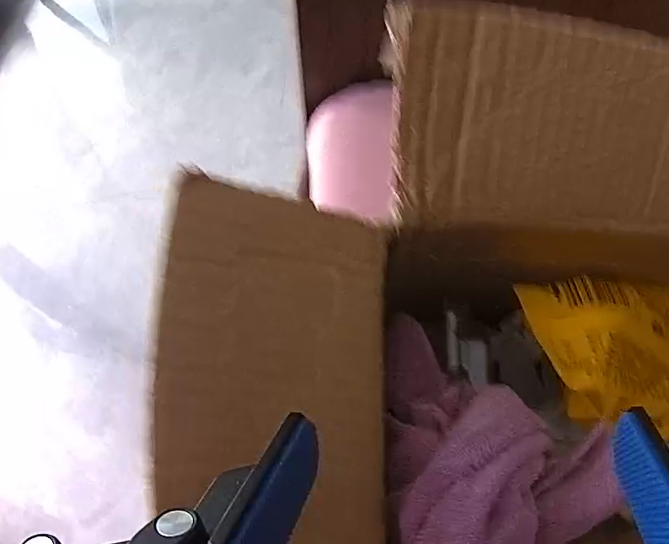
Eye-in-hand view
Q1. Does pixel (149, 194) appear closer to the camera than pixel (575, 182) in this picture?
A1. no

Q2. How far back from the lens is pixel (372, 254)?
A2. 17.9 cm

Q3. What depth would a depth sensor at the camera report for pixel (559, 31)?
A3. 14.0 cm

